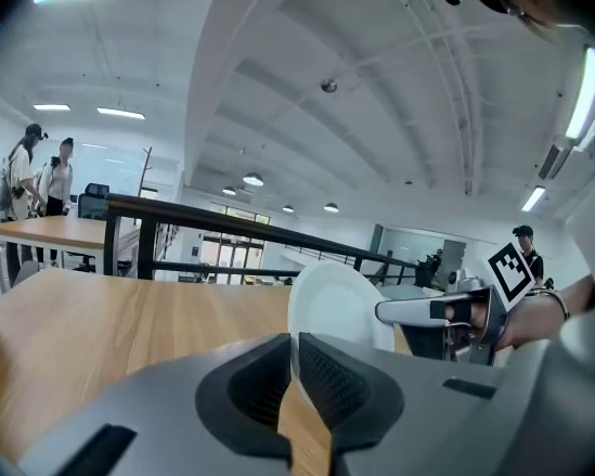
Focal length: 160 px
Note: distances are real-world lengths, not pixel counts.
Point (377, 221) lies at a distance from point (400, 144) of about 9.4 ft.
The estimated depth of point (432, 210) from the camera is 14.3 ft.
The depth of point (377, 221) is 18.4 ft.
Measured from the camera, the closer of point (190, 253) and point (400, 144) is point (400, 144).
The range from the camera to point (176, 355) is 0.7 ft.
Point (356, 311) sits 0.6 ft from the camera.
